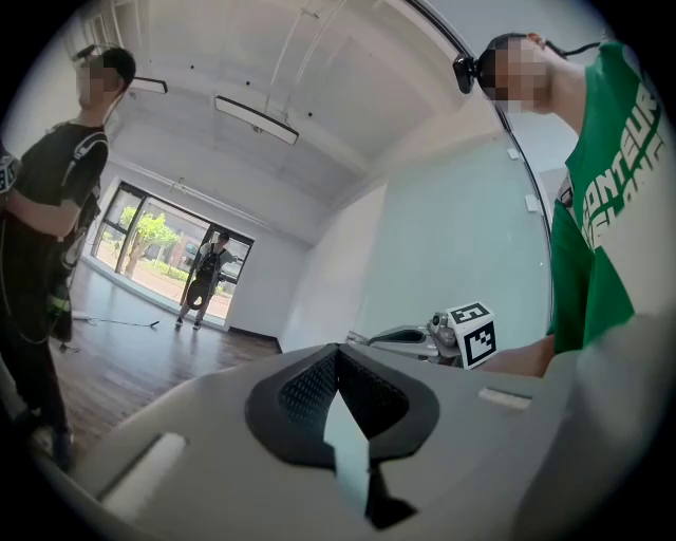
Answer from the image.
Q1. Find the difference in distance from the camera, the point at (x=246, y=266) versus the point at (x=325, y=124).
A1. 2.3 ft.

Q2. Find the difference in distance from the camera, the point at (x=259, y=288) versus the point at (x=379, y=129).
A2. 2.8 ft.

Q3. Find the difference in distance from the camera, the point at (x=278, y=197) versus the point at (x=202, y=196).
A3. 2.6 ft.

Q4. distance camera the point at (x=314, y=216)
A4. 10.3 ft.

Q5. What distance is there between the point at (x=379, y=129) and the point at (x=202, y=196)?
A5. 9.7 ft.

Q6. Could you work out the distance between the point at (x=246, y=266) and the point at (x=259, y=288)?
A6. 1.5 ft.

